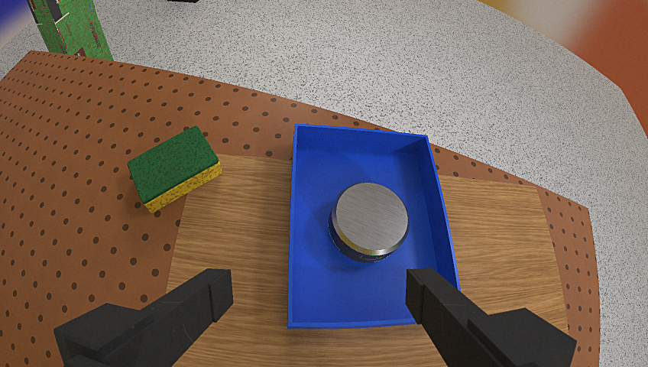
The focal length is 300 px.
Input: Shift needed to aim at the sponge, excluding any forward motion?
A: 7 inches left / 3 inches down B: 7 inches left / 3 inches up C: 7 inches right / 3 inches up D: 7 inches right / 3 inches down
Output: B
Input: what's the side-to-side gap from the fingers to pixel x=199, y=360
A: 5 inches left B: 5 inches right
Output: A
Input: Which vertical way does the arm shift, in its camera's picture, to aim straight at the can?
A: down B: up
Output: B
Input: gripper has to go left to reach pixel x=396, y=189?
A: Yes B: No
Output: B
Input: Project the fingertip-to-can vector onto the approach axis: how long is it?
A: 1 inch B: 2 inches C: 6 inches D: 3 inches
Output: C
